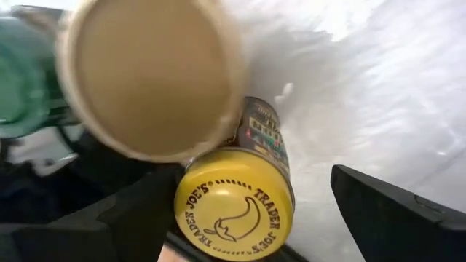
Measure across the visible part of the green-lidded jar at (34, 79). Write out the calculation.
Physical size ≈ 3.9 cm
Endpoints: (34, 30), (34, 131)
Size in pixels = 131 − 30 = 101 px
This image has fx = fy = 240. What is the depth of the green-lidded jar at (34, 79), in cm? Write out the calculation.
Depth = focal length × physical size / size in pixels = 240 × 3.9 / 101 = 9.3 cm
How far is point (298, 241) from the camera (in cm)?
24.1
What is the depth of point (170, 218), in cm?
9.5
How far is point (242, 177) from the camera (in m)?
0.079
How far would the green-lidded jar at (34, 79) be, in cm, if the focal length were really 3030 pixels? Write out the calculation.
Depth = focal length × physical size / size in pixels = 3030 × 3.9 / 101 = 117.0 cm
